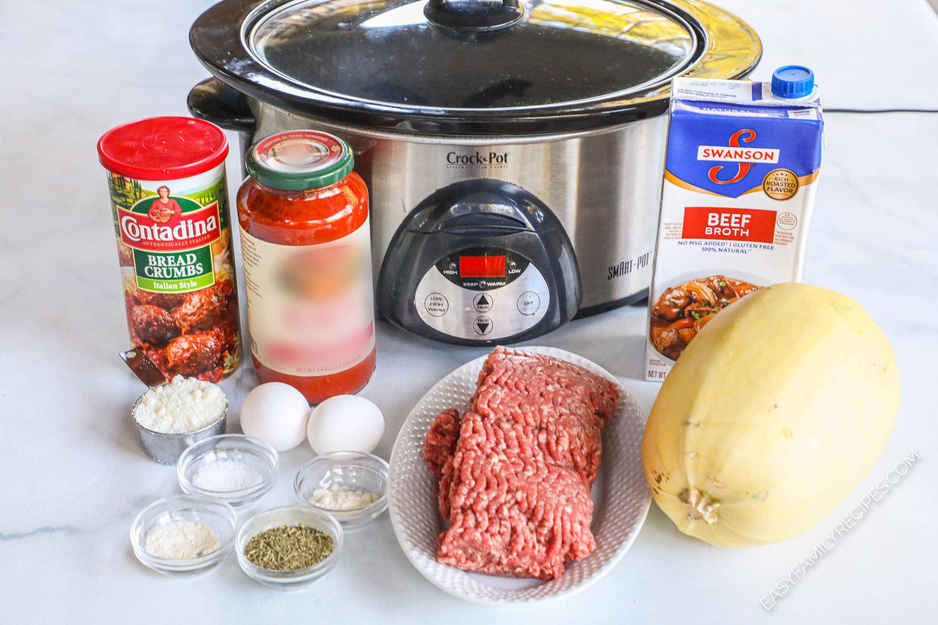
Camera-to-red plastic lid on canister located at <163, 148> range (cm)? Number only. 91.5
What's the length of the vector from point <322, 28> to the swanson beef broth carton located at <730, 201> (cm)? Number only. 33.1
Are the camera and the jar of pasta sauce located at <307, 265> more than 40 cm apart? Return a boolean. True
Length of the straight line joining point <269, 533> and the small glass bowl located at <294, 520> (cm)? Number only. 1.7
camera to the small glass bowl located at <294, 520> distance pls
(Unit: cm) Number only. 86.3
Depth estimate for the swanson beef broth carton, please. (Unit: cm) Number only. 91.9
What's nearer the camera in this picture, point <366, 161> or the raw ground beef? raw ground beef
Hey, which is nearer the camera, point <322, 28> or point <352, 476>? point <352, 476>
